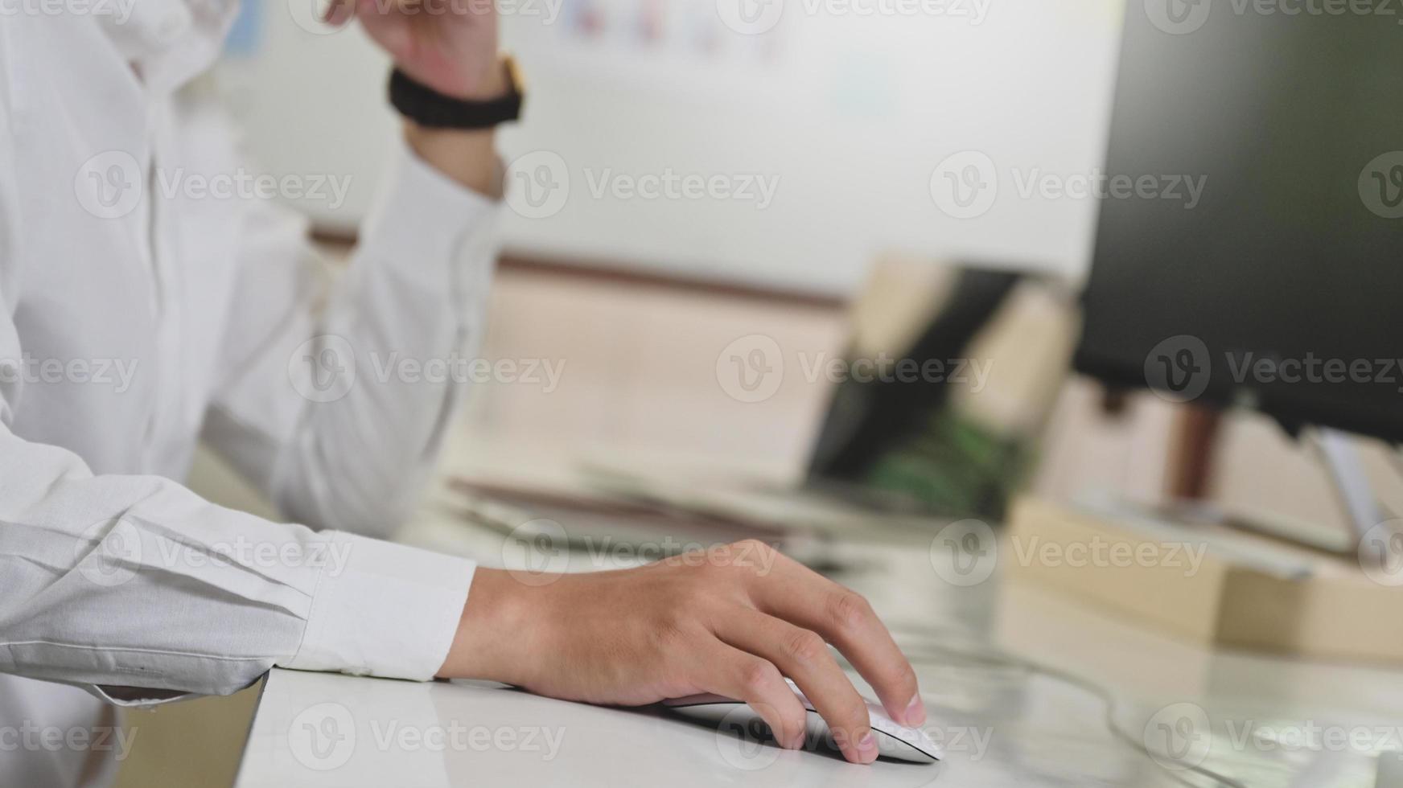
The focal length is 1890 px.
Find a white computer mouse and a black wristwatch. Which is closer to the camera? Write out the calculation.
White computer mouse: pixel (816, 727), depth ≈ 63.7 cm
Black wristwatch: pixel (452, 107), depth ≈ 97.0 cm
Comparison: 63.7 < 97.0
Closer to the camera: white computer mouse
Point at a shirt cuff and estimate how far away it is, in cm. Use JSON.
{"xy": [383, 610], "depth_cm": 64.4}
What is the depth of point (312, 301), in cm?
105.2
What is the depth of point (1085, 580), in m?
0.982
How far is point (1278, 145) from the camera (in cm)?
90.4
